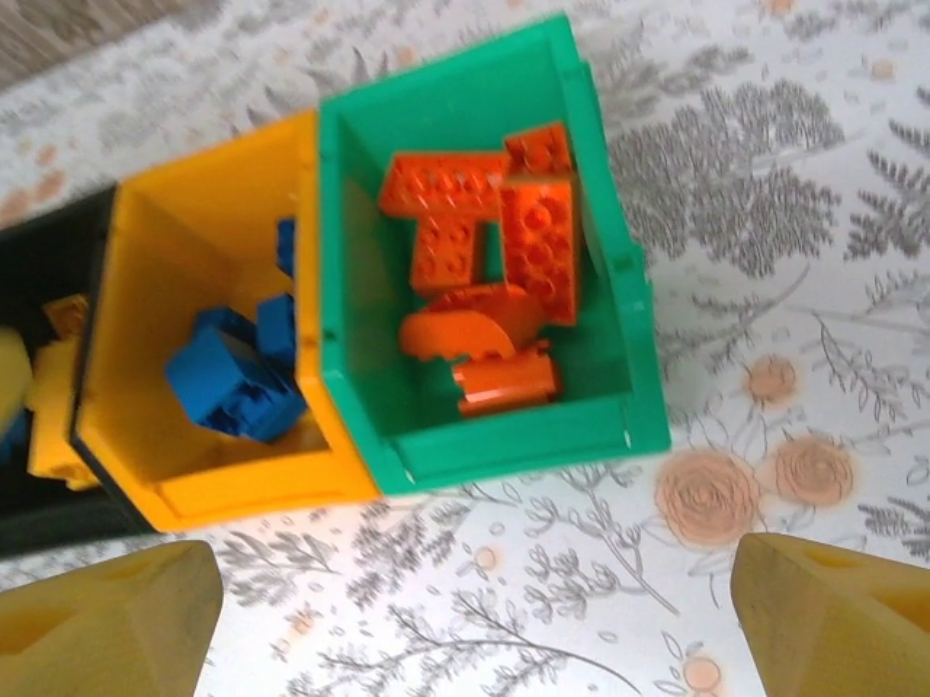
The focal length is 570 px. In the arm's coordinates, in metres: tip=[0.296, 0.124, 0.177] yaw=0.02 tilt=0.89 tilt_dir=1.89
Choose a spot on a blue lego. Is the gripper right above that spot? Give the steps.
Blue lego: at (230, 392)
Spot straight below the gripper: (609, 575)
Gap right in the image ≈ -0.149 m
Gap up in the image ≈ 0.080 m
Image right, in the arm's axes = (cos(yaw), sin(yaw)) = (cos(0.02), sin(0.02)) = (1.000, 0.020)
Image up, in the arm's axes = (-sin(yaw), cos(yaw)) = (-0.020, 1.000)
Move = gap right × image right + gap up × image up = -0.149 × (1.000, 0.020) + 0.080 × (-0.020, 1.000) = (-0.151, 0.077) m
New position = tip + move = (0.296, 0.124) + (-0.151, 0.077) = (0.145, 0.201) m
Distance to move = √((-0.151)² + 0.077²) = 0.169 m
Lined up (within 0.02 m)? 0.169 ≥ 0.02, so no
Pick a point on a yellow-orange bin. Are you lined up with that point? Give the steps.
Yellow-orange bin: at (192, 240)
Spot straight below the gripper: (609, 575)
Gap right in the image ≈ -0.209 m
Gap up in the image ≈ 0.184 m
Image right, in the arm's axes = (cos(yaw), sin(yaw)) = (cos(0.02), sin(0.02)) = (1.000, 0.020)
Image up, in the arm's axes = (-sin(yaw), cos(yaw)) = (-0.020, 1.000)
Move = gap right × image right + gap up × image up = -0.209 × (1.000, 0.020) + 0.184 × (-0.020, 1.000) = (-0.213, 0.180) m
New position = tip + move = (0.296, 0.124) + (-0.213, 0.180) = (0.083, 0.304) m
Distance to move = √((-0.213)² + 0.180²) = 0.279 m
Lined up (within 0.02 m)? 0.279 ≥ 0.02, so no
